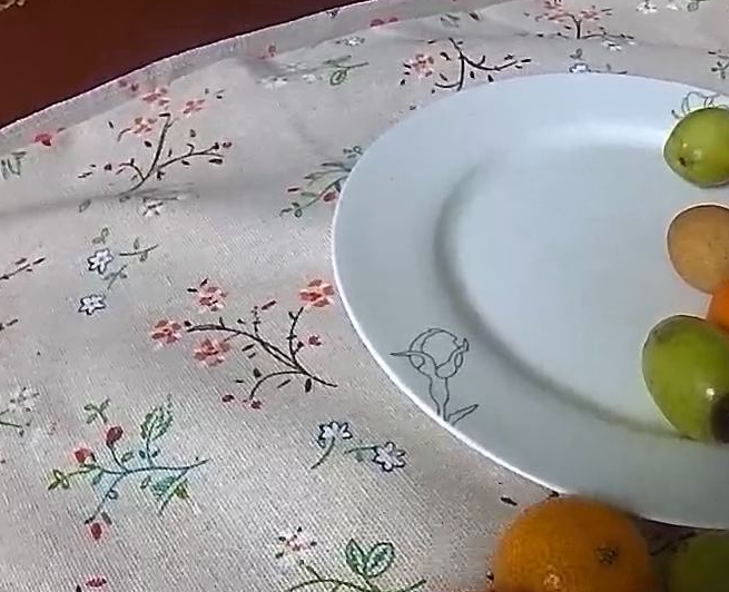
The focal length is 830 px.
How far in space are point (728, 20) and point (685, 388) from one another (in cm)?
29.2

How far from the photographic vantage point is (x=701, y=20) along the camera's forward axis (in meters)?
0.389

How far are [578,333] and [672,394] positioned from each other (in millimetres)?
44

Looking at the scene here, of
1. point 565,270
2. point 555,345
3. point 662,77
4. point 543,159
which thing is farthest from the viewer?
point 662,77

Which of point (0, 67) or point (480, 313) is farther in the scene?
point (0, 67)

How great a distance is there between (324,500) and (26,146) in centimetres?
20.3

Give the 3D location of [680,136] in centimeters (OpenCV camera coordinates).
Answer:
(10.6, -5.9, 27.0)

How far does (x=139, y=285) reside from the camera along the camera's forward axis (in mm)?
259

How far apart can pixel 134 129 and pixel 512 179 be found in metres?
0.147

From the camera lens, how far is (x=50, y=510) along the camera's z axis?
0.199 meters

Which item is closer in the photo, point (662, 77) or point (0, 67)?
point (0, 67)

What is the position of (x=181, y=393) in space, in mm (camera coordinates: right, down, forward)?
(-50, 25, 220)

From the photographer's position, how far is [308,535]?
0.189 meters

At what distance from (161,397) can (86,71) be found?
0.531 ft

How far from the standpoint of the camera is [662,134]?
298mm

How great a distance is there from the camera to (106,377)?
22.9cm

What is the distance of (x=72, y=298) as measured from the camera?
25.7 cm

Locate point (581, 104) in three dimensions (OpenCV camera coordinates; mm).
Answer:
(80, -76, 305)

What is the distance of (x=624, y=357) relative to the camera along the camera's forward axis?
0.221m

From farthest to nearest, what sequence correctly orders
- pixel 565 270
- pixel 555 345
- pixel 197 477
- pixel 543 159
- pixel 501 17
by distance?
pixel 501 17, pixel 543 159, pixel 565 270, pixel 555 345, pixel 197 477

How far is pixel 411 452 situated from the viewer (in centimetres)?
20.3

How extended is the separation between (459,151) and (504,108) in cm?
3.2
